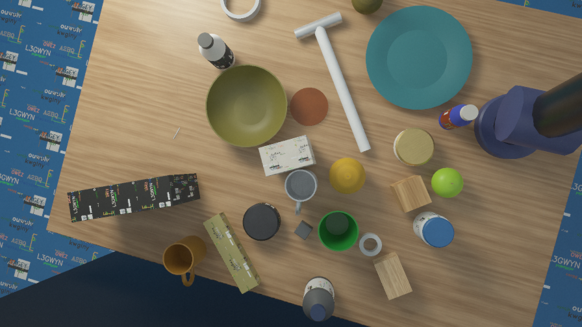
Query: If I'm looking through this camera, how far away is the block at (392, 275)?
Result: 0.866 m
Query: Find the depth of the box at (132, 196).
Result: 0.791 m
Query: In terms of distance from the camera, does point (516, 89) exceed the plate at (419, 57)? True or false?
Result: false
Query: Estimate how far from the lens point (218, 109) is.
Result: 0.924 m
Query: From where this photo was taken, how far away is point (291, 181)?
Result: 0.925 m
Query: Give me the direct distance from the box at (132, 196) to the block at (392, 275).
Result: 0.569 m
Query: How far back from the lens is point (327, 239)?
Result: 0.856 m
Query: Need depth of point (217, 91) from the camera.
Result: 0.914 m
